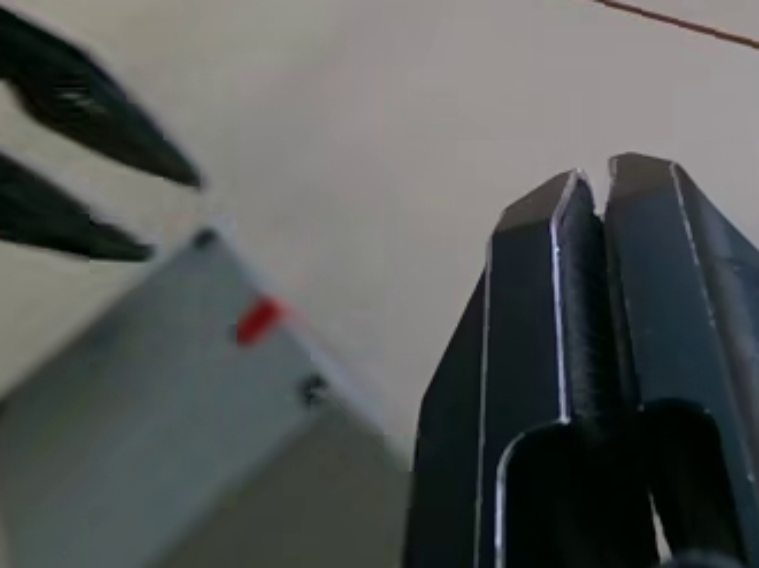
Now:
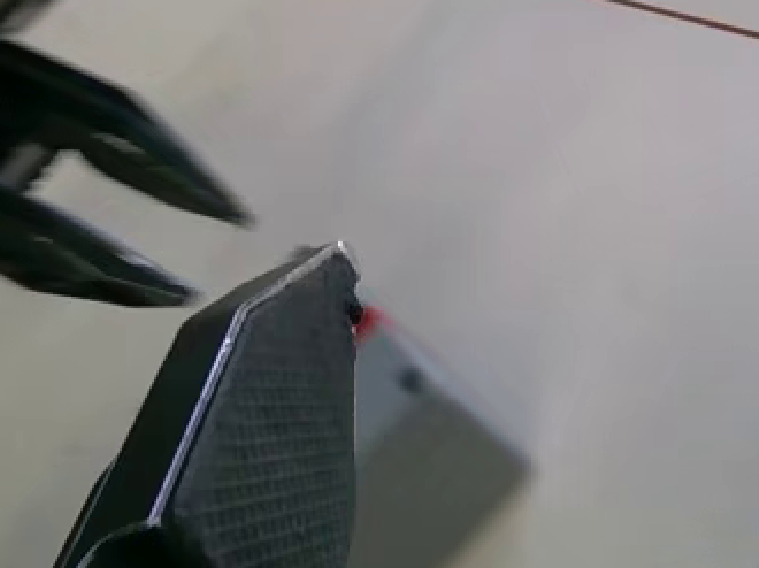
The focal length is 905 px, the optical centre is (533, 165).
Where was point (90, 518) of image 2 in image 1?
on the gripper
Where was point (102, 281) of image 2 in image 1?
moved
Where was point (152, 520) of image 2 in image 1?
on the gripper
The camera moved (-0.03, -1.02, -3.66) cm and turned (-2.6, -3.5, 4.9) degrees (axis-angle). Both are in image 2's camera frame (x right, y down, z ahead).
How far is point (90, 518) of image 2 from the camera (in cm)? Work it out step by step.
Match in image 1: it moves with the camera, so can't triangulate
Estimated depth ≈ 6.4 cm
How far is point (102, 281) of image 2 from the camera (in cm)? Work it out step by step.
Match in image 1: it moved, so can't triangulate
Estimated depth ≈ 21.5 cm
